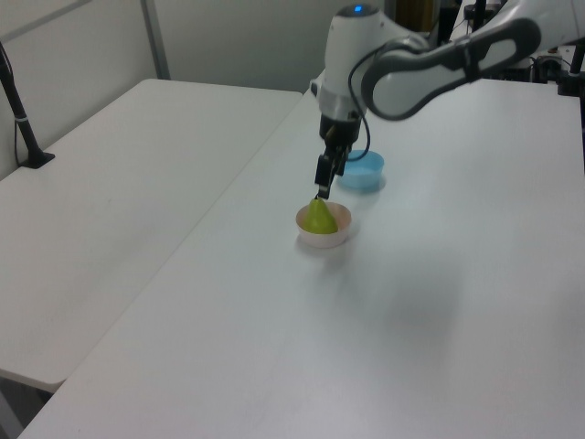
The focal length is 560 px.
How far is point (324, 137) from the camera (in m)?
1.022
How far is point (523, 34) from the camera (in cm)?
77.6
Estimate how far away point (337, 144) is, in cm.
101.7
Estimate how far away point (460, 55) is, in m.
0.799
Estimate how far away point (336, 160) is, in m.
1.048
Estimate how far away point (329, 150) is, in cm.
103.1
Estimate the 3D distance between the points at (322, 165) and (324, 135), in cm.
5.6
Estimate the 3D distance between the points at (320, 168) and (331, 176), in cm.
3.6
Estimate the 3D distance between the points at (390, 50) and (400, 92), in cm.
8.0
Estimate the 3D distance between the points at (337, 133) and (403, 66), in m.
0.212
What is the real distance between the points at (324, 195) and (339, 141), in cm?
11.3
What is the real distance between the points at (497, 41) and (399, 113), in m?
0.168
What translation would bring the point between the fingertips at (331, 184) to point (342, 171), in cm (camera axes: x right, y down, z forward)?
2.4, -2.8, 2.5
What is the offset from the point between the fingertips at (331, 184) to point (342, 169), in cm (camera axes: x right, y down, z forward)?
2.4, -3.1, 2.3
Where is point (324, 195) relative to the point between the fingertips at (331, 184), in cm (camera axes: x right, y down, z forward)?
-1.6, 2.4, -5.0
